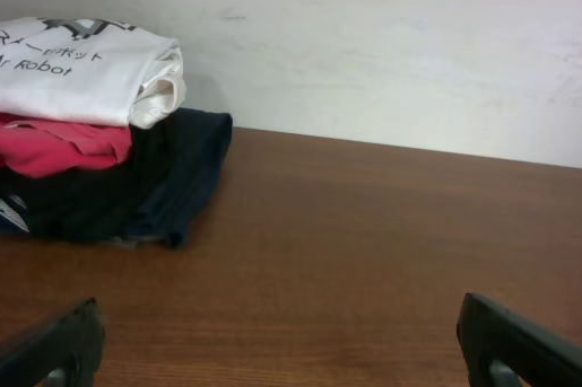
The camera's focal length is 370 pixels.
| required lateral move for the dark cloth at pixel (181, 195) | left |
| approach-axis distance from the jaw tips to the dark cloth at pixel (181, 195) | 24.8 cm |
